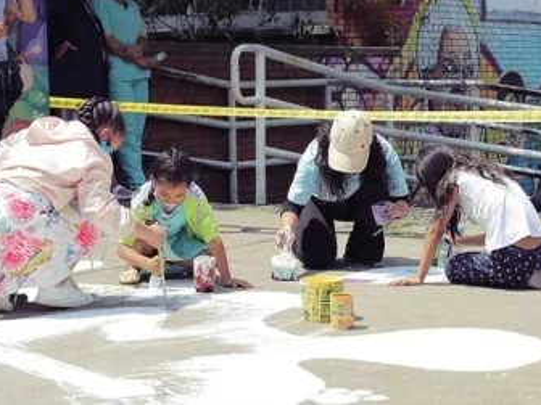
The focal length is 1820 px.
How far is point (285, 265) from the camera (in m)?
10.834
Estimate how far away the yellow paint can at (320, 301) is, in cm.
890.3
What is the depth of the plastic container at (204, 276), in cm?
1011.4
